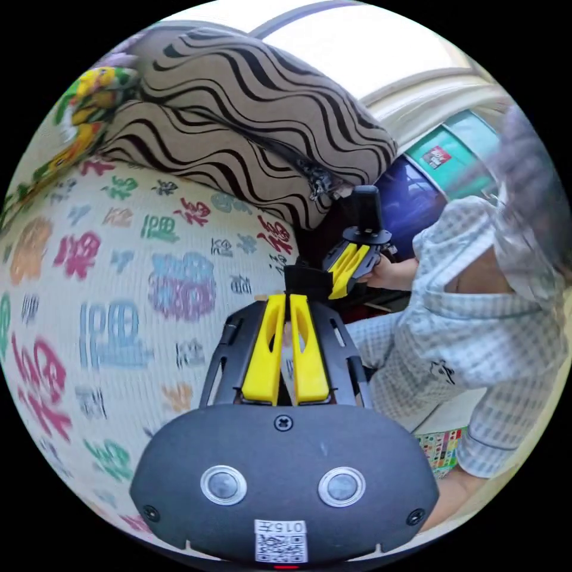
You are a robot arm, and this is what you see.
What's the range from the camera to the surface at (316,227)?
about 94.3 cm
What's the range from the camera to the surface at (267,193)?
about 67.7 cm
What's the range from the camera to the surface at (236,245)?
about 57.9 cm
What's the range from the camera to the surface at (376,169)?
about 63.8 cm
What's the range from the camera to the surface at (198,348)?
about 36.6 cm
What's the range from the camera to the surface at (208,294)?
about 44.0 cm
